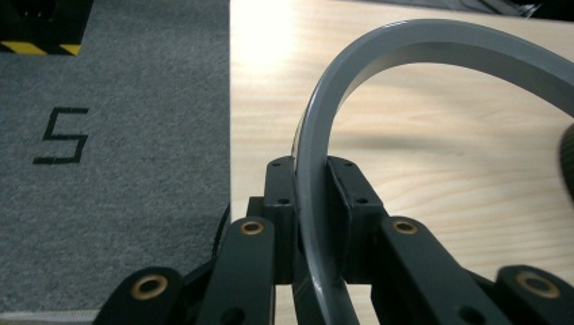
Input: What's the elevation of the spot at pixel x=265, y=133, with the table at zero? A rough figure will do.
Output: 0 centimetres
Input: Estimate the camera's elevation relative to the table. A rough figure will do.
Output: 20 centimetres
